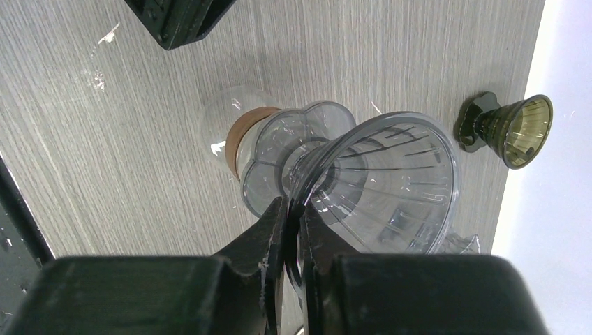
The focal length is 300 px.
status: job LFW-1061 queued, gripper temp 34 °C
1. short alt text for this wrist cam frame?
Gripper over clear cone-shaped vessel
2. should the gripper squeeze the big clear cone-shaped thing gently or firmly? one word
Gently
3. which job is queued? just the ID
LFW-1061
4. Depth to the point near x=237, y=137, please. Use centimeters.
23.1cm
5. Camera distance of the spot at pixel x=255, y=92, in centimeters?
31.1cm
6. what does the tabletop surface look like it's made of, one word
Wood
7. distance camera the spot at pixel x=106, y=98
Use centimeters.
25.5cm
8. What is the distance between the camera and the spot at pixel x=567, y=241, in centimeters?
54.6cm
